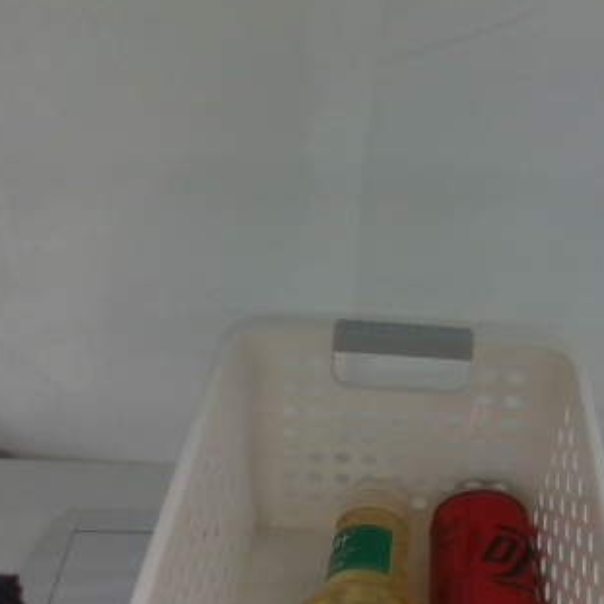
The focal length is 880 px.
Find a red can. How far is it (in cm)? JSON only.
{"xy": [482, 558], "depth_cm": 44.3}
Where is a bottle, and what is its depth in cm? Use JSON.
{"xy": [375, 568], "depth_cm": 44.0}
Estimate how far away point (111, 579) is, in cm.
49.1
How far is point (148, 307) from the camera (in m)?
0.498
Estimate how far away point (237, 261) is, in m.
0.476
